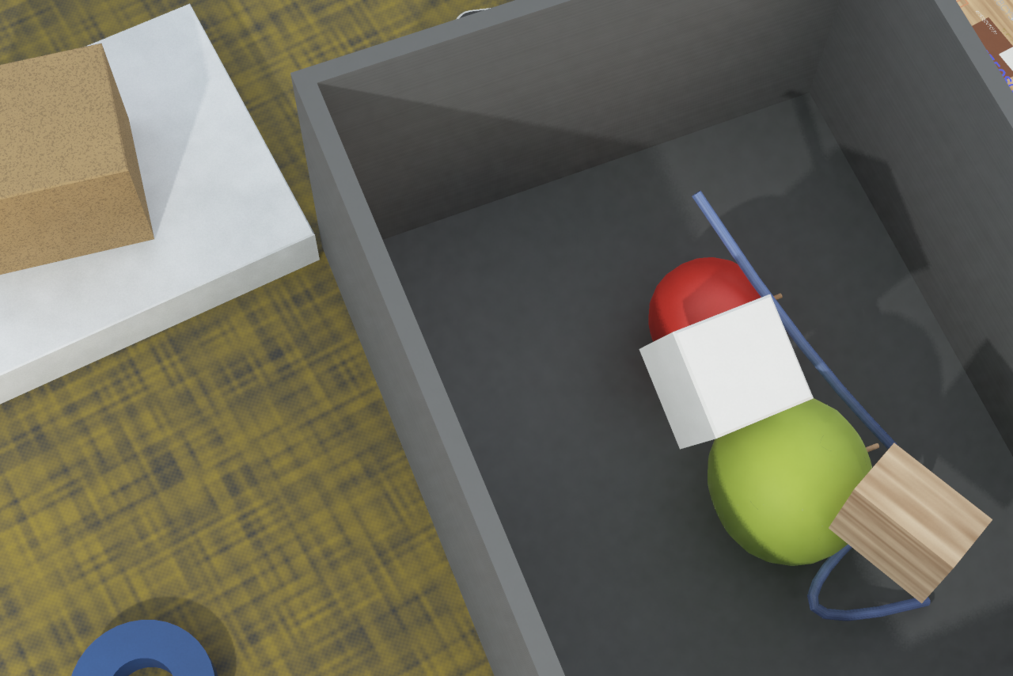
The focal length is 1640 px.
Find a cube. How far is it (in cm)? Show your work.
Pixel: (726, 372)
Edges: (659, 399), (790, 346)
Apparent size = sqrt((790 - 659)^2 + (399 - 346)^2) = 141 px
Real size: about 6.6 cm
Depth = focal length * real size / apparent size = 1640 * 6.6 / 141 = 76.8 cm
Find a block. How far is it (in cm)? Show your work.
Pixel: (908, 522)
Edges: (860, 483), (957, 562)
Apparent size = sqrt((957 - 860)^2 + (562 - 483)^2) = 125 px
Real size: about 5.3 cm
Depth = focal length * real size / apparent size = 1640 * 5.3 / 125 = 69.5 cm
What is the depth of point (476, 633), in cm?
80.9
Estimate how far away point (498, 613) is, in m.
0.687
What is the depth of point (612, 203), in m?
0.906
